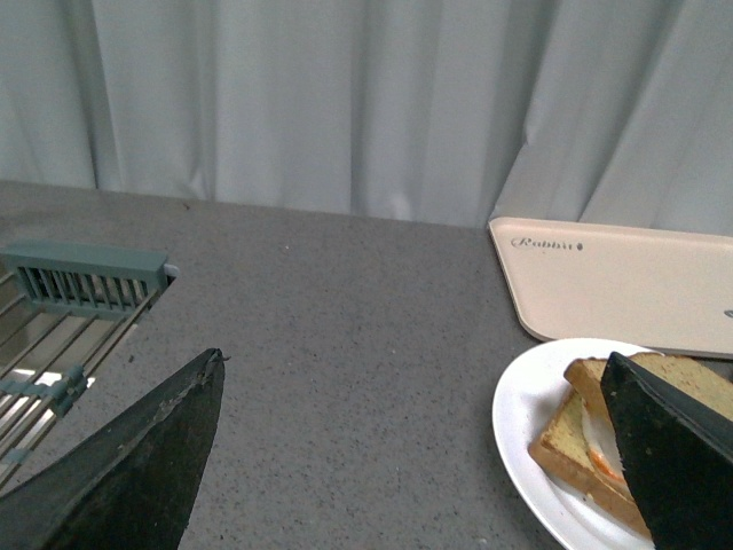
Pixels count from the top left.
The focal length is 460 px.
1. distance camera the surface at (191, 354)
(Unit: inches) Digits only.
16.6
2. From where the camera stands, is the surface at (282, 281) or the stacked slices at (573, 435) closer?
stacked slices at (573, 435)
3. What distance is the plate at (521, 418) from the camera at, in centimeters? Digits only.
34.9
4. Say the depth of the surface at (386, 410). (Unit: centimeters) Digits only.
37.7
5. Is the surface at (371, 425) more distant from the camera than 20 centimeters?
yes
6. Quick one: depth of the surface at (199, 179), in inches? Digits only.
27.3
